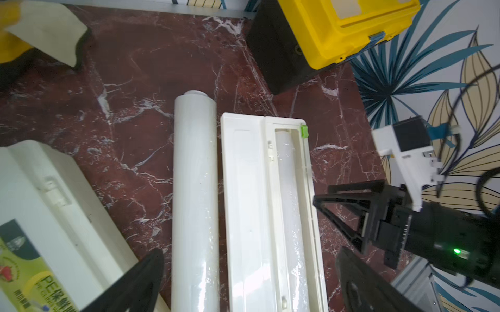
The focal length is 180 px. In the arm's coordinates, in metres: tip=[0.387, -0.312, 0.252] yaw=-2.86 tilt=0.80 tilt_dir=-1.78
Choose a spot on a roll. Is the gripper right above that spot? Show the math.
Roll: pixel (195, 212)
Spot straight below the gripper: (196, 219)
Offset right in the picture ≈ -0.003 m
Offset up in the picture ≈ 0.008 m
Picture right, in the arm's axes = (cos(yaw), sin(yaw)) = (cos(-2.86), sin(-2.86)) = (-0.961, -0.278)
Picture up, in the arm's axes = (-sin(yaw), cos(yaw)) = (0.278, -0.961)
Move = offset right × picture right + offset up × picture up = -0.003 × (-0.961, -0.278) + 0.008 × (0.278, -0.961) = (0.005, -0.007) m
Goal = tip + move = (0.387, -0.312) + (0.005, -0.007) = (0.392, -0.319) m
Length of the move = √(0.005² + (-0.007)²) = 0.009 m
Lined up (within 0.02 m)? 0.009 < 0.02, so yes
